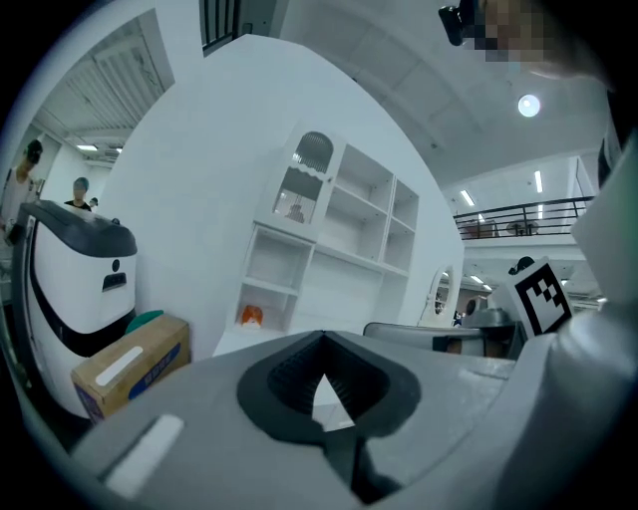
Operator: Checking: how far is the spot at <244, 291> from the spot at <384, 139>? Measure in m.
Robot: 1.704 m
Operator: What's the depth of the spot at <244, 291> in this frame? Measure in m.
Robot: 0.764 m
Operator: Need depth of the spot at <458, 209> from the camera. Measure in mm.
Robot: 4312 mm
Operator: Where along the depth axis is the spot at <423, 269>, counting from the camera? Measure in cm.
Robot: 134.1 cm
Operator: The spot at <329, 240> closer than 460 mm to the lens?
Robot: nope
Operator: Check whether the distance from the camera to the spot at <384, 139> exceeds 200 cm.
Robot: nope
